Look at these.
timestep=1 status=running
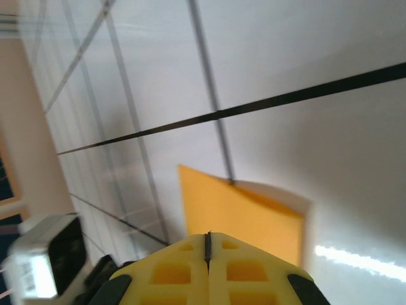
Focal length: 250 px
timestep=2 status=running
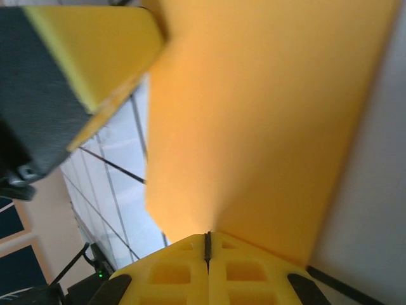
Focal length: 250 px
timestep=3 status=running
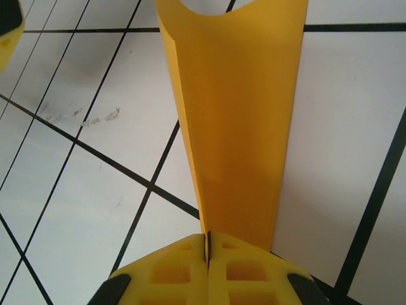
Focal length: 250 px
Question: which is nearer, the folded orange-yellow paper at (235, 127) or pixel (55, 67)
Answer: the folded orange-yellow paper at (235, 127)

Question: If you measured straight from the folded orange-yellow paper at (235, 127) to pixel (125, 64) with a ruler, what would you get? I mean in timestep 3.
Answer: 12.0 cm

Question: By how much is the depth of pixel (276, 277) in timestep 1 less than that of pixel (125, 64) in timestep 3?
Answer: 13.1 cm

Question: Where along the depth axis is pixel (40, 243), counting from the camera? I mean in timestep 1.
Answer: 15.5 cm

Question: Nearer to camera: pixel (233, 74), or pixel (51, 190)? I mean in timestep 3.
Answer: pixel (233, 74)

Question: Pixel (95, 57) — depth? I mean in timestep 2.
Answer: 8.2 cm

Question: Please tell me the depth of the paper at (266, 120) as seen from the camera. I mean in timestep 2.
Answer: 7.3 cm

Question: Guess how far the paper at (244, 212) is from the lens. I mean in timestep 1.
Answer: 13.0 cm

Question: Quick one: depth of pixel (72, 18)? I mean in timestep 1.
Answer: 25.8 cm

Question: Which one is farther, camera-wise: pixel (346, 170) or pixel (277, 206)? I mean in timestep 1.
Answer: pixel (277, 206)

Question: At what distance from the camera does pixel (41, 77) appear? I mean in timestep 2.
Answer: 8.1 cm

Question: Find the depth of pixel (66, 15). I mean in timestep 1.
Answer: 27.3 cm

